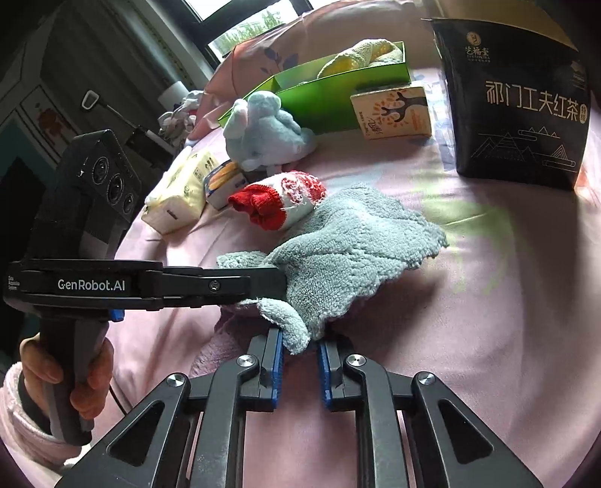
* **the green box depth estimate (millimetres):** 225
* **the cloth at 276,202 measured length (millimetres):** 55
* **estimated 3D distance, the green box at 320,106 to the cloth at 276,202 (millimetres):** 164
